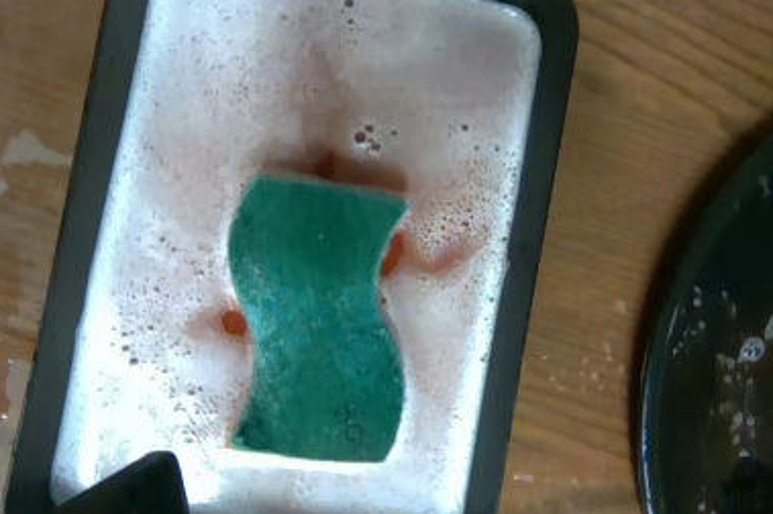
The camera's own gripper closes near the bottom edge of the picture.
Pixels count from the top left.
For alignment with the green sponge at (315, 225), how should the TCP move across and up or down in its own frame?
Left: 0.058 metres and down: 0.038 metres.
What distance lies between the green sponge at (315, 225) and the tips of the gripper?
0.196 metres.
